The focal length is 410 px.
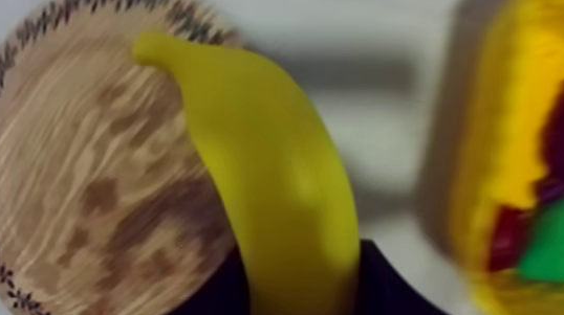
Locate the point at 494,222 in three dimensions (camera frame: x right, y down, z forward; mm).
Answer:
(136, 42, 236)

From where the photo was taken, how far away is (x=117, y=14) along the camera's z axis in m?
0.281

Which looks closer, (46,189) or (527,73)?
(527,73)

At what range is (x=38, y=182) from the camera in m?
0.292

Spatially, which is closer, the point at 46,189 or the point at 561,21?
the point at 561,21

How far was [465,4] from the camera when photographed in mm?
269

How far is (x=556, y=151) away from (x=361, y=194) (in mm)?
145

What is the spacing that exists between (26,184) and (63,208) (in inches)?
1.71

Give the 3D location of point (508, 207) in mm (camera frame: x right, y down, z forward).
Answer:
(152, 34, 242)

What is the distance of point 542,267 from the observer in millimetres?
230

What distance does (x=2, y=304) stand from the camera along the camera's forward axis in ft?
0.969

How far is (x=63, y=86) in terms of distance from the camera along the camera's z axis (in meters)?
0.289

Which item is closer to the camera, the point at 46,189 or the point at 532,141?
the point at 532,141

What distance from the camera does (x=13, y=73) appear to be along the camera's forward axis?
28.9 cm

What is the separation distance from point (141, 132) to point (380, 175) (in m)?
0.173

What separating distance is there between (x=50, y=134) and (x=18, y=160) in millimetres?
42

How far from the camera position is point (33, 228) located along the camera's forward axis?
293 millimetres
